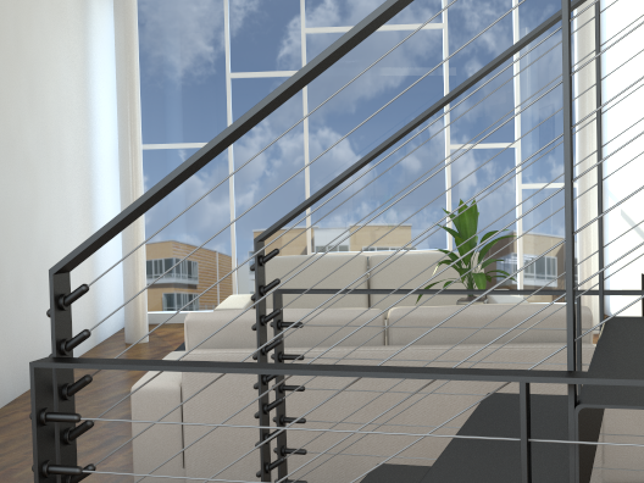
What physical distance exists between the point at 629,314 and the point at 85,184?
3.26 metres

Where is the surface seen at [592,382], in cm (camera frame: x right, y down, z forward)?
(32, 17, 130)

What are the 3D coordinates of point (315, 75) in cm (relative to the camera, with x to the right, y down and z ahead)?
(-1, -23, 148)

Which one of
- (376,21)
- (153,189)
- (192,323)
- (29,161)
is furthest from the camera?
(29,161)

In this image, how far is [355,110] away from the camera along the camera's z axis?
7.76 meters

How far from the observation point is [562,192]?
7.77m

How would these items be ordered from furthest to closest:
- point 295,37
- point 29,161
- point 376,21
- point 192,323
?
1. point 295,37
2. point 29,161
3. point 192,323
4. point 376,21

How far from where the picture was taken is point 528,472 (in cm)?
134

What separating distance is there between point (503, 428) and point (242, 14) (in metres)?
6.15

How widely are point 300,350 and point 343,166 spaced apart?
14.9 ft

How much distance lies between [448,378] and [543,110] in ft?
21.8

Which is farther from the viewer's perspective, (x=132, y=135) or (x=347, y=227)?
(x=347, y=227)

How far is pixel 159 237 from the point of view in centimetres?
781

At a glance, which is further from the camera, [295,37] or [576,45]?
[295,37]

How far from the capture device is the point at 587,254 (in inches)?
265

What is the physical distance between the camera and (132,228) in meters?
6.75

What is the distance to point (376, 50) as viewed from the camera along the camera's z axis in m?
7.73

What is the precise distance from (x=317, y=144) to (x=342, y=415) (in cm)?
462

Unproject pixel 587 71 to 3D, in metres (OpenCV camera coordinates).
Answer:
(1.62, -1.04, 6.68)

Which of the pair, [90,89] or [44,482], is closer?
[44,482]

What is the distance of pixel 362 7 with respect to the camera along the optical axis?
7.72 meters

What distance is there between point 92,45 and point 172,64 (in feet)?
3.27

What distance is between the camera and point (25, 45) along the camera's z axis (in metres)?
5.33
